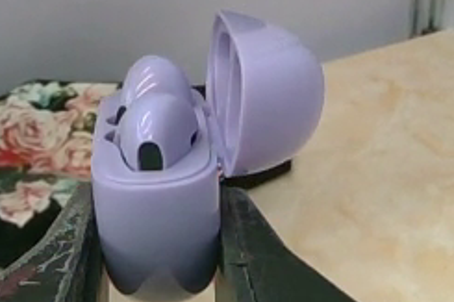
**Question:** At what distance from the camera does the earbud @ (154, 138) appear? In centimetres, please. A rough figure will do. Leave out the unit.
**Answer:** 11

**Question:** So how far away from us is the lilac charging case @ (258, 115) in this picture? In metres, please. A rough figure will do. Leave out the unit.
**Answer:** 0.11

